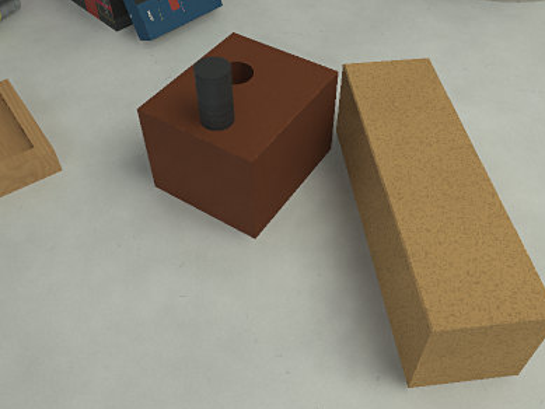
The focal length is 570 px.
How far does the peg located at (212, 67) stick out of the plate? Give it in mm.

30 mm

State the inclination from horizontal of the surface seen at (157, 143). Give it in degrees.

90 degrees

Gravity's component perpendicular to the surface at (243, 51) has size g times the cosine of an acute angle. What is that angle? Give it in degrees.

0 degrees

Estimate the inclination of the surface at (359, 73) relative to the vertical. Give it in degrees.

90 degrees

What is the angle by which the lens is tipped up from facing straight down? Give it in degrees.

41 degrees

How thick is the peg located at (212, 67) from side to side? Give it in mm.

16 mm

